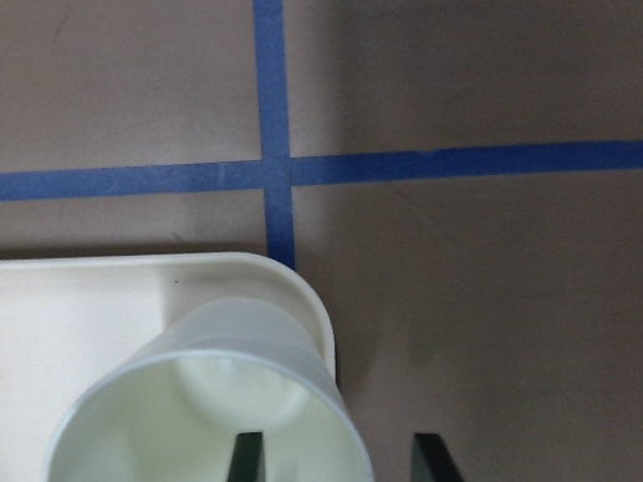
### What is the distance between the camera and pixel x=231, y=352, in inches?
The camera is 5.2in from pixel x=231, y=352.

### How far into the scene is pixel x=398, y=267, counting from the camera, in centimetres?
20.9cm.

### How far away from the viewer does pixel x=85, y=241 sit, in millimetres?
203mm.

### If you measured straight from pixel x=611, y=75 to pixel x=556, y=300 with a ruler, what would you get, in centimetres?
~8.0cm

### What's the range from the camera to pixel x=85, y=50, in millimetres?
Around 191mm.

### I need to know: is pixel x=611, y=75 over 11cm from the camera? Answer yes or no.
yes

